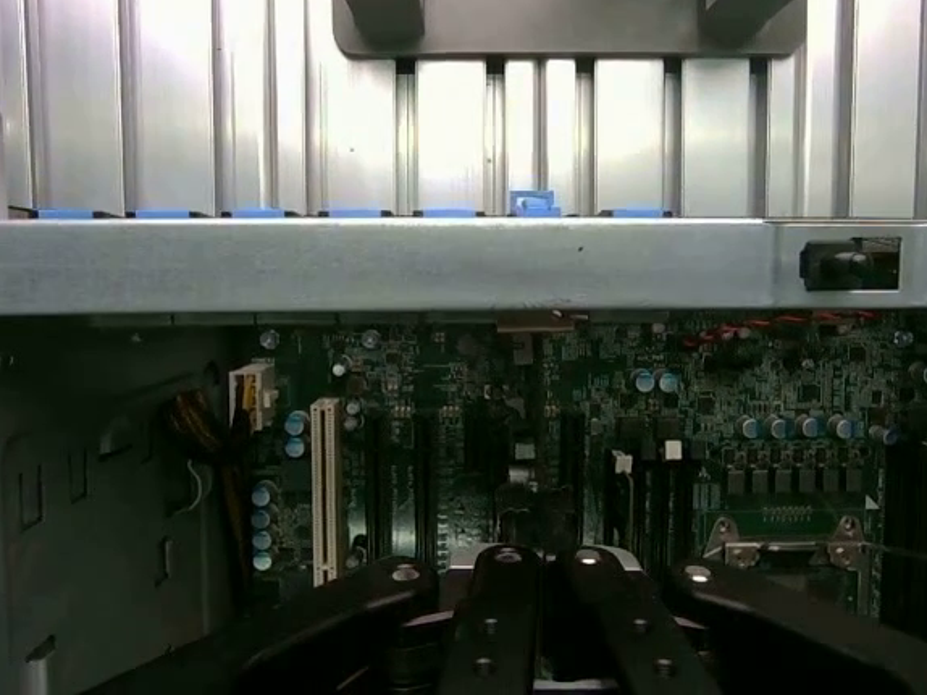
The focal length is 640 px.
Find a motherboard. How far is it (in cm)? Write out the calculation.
Pixel: (732, 437)
Edges: (252, 463), (885, 463)
Span in the image = 885 − 252 = 633 px
True span ≈ 27.3 cm
Distance from the camera = focal length × true span ÷ span in the image = 640 × 27.3 ÷ 633 = 27.6 cm
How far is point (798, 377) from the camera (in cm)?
27.3
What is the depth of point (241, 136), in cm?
27.9
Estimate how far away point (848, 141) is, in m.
0.29
